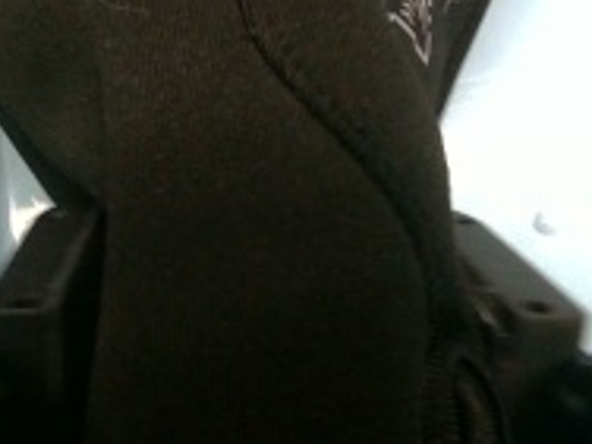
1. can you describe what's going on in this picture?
a dark brownish-black piece of fabric with a curved seam fills most of the view, seen very close up. dark gripper parts show at the lower left and right, and there's a bright, whitish surface behind. the whole image is dim and fairly blurry.
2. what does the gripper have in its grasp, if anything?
it looks like there's a dark piece of fabric with a seam between its fingers.
3. Could you estimate how far the point at (250, 209) is from the camera?
73 millimetres.
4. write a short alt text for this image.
blurry close-up of dark, seamed fabric between the two sides of a gripper.
5. Distance of pixel (281, 322) from the lens?
71 millimetres.
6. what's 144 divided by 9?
it's 16
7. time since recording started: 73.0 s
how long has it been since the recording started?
it's been 73.0 seconds since the recording started.
